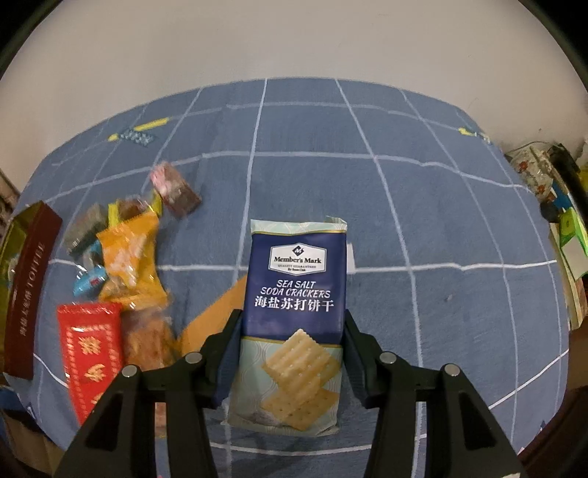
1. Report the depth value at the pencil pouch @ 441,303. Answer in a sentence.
The camera can't see the pencil pouch from here.
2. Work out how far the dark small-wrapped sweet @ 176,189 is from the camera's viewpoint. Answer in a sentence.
From where the picture was taken, the dark small-wrapped sweet @ 176,189 is about 15.6 centimetres away.
